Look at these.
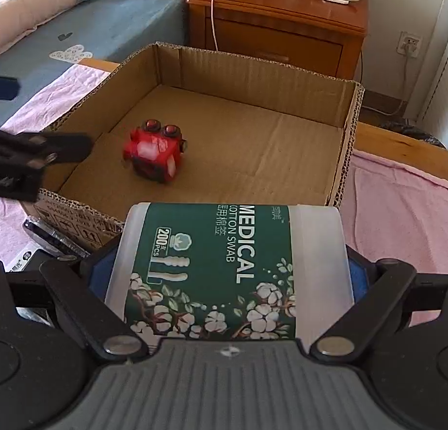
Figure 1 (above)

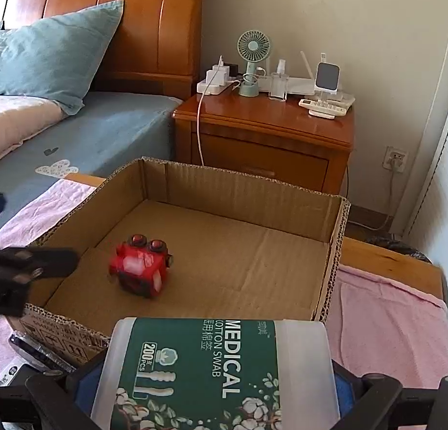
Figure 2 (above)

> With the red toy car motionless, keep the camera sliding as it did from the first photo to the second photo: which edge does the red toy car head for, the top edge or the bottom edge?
the bottom edge
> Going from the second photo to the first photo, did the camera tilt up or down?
down
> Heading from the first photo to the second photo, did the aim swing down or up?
up
